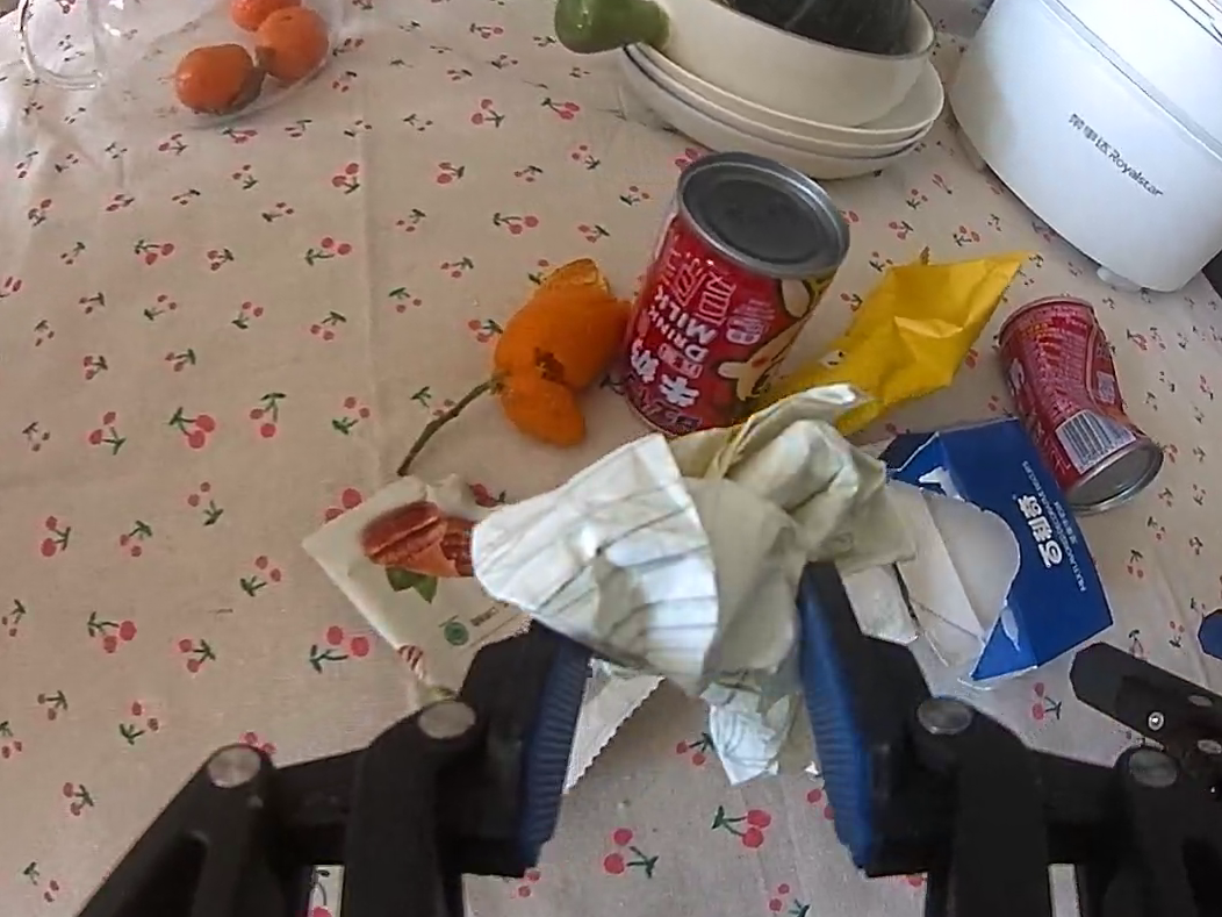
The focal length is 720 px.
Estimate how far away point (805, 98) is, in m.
0.283
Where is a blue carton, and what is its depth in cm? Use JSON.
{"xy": [1032, 557], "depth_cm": 22.0}
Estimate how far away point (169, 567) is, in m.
0.171
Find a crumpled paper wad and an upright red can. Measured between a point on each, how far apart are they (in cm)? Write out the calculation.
Crumpled paper wad: at (676, 541), depth ~ 10.3 cm
Upright red can: at (728, 307), depth ~ 18.9 cm
Difference in the image plane ~ 4.7 cm
Depth difference = 18.9 - 10.3 = 8.6 cm
Total distance = sqrt(difference in the image plane**2 + depth difference**2) = sqrt(4.7**2 + 8.6**2) = 9.8 cm
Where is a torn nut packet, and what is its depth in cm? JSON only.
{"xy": [396, 564], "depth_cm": 18.3}
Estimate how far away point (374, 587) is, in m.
0.174
